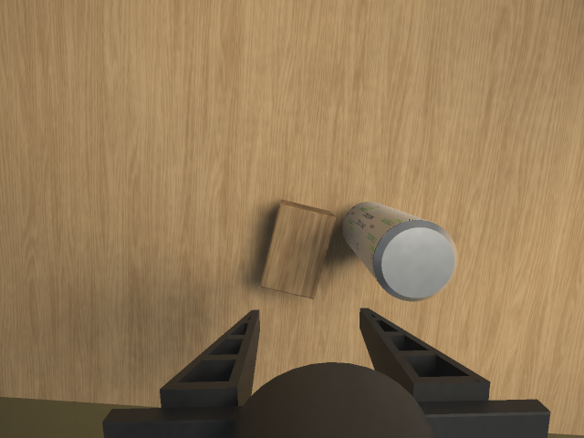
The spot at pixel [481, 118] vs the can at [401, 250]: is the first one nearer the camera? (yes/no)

No.

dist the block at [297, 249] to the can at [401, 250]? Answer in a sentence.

The direct distance between the block at [297, 249] and the can at [401, 250] works out to 10.8 cm.

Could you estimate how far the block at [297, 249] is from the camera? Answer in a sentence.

The camera depth at the block at [297, 249] is 28.4 cm.

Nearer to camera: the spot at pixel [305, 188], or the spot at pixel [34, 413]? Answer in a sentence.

Between the spot at pixel [305, 188] and the spot at pixel [34, 413], the lens is nearest to the spot at pixel [305, 188].

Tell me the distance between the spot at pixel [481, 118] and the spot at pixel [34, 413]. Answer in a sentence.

The spot at pixel [34, 413] lies at a distance from the spot at pixel [481, 118] of about 185.7 cm.

